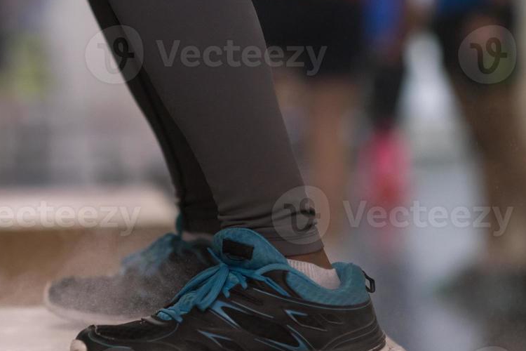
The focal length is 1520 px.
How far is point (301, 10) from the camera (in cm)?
240.6
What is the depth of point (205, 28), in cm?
136.5
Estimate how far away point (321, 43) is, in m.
2.471
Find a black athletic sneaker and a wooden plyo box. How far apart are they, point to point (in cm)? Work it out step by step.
Black athletic sneaker: pixel (244, 324), depth ~ 136.3 cm
Wooden plyo box: pixel (6, 241), depth ~ 212.6 cm
Offset in the image plane ~ 28.6 cm
Depth offset = 212.6 - 136.3 = 76.3 cm
Total distance = sqrt(offset in the image plane**2 + depth offset**2) = sqrt(28.6**2 + 76.3**2) = 81.5 cm
